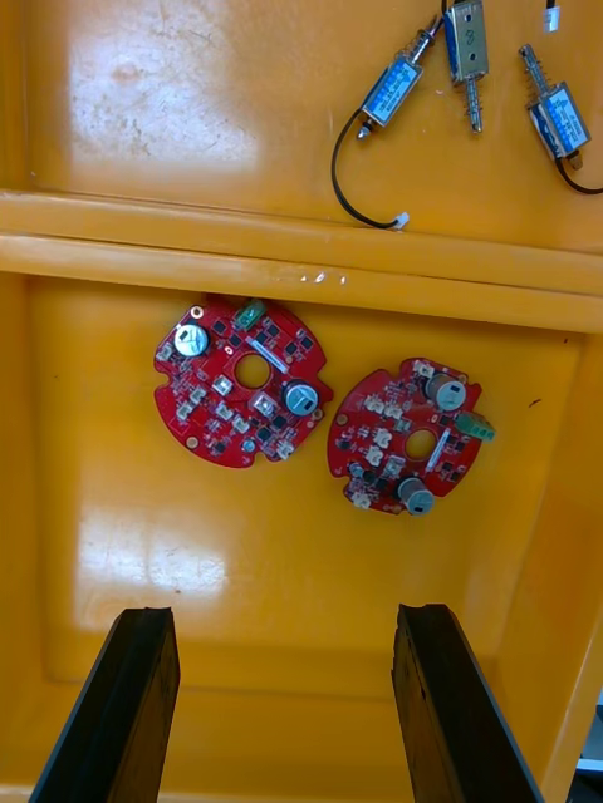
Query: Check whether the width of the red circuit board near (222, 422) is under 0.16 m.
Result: yep
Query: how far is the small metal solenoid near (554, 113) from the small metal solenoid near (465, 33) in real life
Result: 0.055 m
